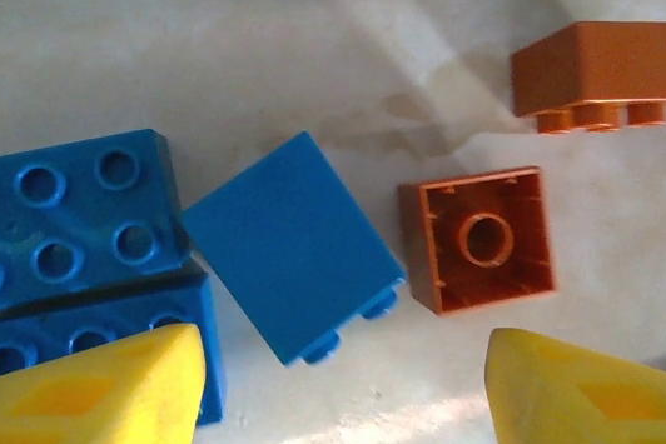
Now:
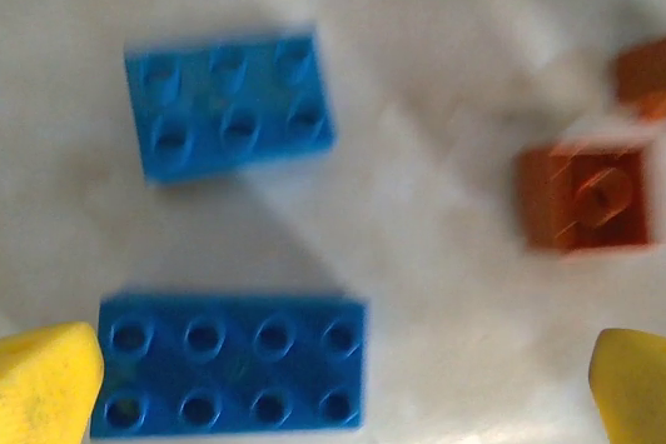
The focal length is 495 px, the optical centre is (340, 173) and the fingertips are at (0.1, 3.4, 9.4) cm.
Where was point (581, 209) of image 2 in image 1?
[465, 252]
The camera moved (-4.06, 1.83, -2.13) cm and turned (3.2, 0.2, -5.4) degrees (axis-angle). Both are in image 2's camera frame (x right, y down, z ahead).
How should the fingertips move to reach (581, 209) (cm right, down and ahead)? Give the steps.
Same point in image 1: (465, 252)
Lens distortion: small
With the camera's turn undone = (465, 252) rotated by (-3.2, -0.2, 5.4) degrees = (455, 292)
Shift in x = 455 − 581 = -126 px
Pixels from centre = 455 − 340 = 115 px
Depth = (focal length × move right − pixels from centre × move ahead) ÷ shift = (495 × (-4.06) − 115 × (-2.13)) ÷ (-126) = (-2009.7 − (-244.95)) ÷ (-126) = -1764.75 ÷ (-126) = 14.0 cm
Right of the camera = (x − centre x) × depth ÷ focal length = (581 − 340) × 14.0 ÷ 495 = 6.8 cm
Down from the camera = (y − centre y) × depth ÷ focal length = (209 − 173) × 14.0 ÷ 495 = 1.0 cm
Offset = (right, down, depth) − fingertips = (6.8, 1.0, 14.0) − (0.1, 3.4, 9.4) = (6.7, -2.4, 4.6) cm
Is that point where the fingertips would close? no
